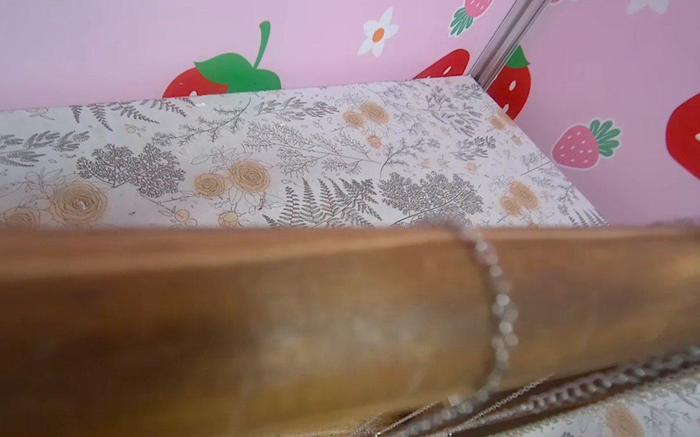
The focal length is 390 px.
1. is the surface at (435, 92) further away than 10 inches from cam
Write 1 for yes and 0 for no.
1
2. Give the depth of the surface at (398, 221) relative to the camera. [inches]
It's roughly 15.9 inches from the lens.
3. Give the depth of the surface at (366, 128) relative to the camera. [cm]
About 47.5 centimeters from the camera.
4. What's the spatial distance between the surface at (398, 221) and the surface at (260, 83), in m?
They're about 0.229 meters apart.
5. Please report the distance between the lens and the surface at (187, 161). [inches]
About 13.6 inches from the camera.
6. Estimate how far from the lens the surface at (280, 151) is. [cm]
Maybe 39.9 centimeters.
